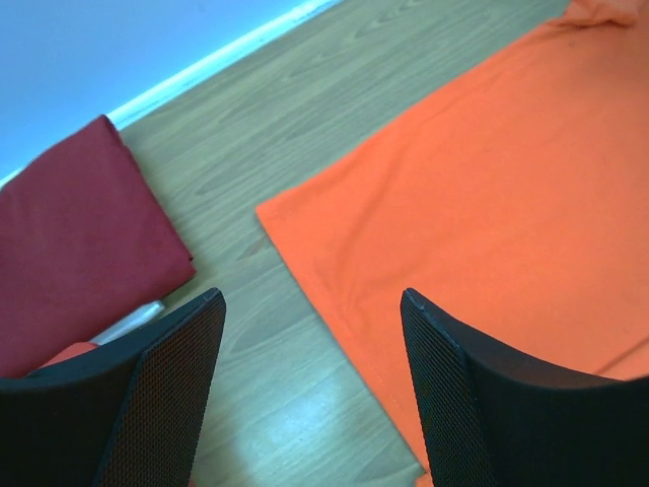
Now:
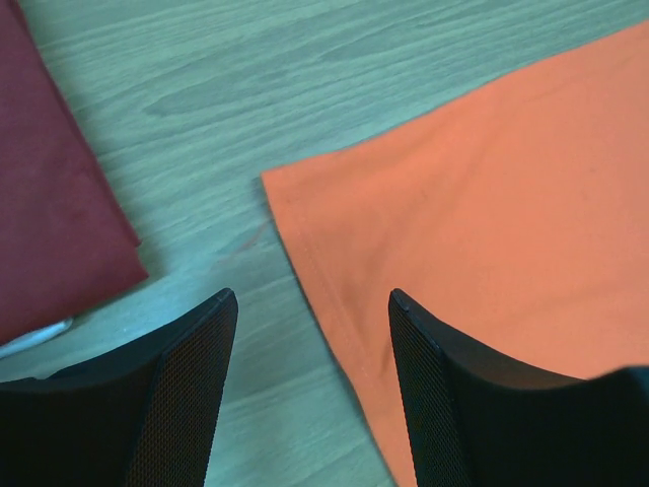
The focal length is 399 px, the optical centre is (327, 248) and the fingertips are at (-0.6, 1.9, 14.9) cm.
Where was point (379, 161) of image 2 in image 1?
[328, 184]
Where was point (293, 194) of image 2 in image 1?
[275, 215]
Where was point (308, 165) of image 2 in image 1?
[282, 196]
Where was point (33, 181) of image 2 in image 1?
[137, 231]
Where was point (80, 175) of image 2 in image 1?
[159, 224]
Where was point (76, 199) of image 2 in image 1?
[157, 237]
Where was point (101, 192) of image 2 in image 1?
[170, 232]
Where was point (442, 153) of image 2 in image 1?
[369, 169]
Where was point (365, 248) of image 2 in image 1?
[325, 238]
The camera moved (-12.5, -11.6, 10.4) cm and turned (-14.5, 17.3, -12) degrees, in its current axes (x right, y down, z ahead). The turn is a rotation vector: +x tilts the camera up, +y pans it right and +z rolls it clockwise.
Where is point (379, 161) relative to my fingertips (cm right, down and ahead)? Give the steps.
Same point in image 1: (328, 184)
Lens distortion: small
Without the rotation = (328, 184) rotated by (14.5, -17.3, 12) degrees = (226, 56)
Parallax in x = 226 − 379 = -153 px
Pixels from centre = 226 − 327 = -101 px
Depth = (focal length × move right − pixels from centre × move ahead) ÷ parallax = (399 × (-12.5) − (-101) × 10.4) ÷ (-153) = (-4987.5 − (-1050.4)) ÷ (-153) = -3937.1 ÷ (-153) = 25.7 cm
Right of the camera = (x − centre x) × depth ÷ focal length = (379 − 327) × 25.7 ÷ 399 = 3.3 cm
Down from the camera = (y − centre y) × depth ÷ focal length = (161 − 248) × 25.7 ÷ 399 = -5.6 cm
From the fingertips = (right, down, depth) − fingertips = (3.3, -5.6, 25.7) − (-0.6, 1.9, 14.9) = (3.9, -7.5, 10.8) cm
Between the fingers? no
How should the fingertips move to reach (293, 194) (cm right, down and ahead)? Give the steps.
Same point in image 1: (275, 215)
Lens distortion: small
Without the rotation = (275, 215) rotated by (14.5, -17.3, 12) degrees = (157, 75)
Parallax in x = 157 − 293 = -136 px
Pixels from centre = 157 − 327 = -170 px
Depth = (focal length × move right − pixels from centre × move ahead) ÷ parallax = (399 × (-12.5) − (-170) × 10.4) ÷ (-136) = (-4987.5 − (-1768)) ÷ (-136) = -3219.5 ÷ (-136) = 23.7 cm
Right of the camera = (x − centre x) × depth ÷ focal length = (293 − 327) × 23.7 ÷ 399 = -2.0 cm
Down from the camera = (y − centre y) × depth ÷ focal length = (194 − 248) × 23.7 ÷ 399 = -3.2 cm
From the fingertips = (right, down, depth) − fingertips = (-2.0, -3.2, 23.7) − (-0.6, 1.9, 14.9) = (-1.4, -5.1, 8.8) cm
Between the fingers? no
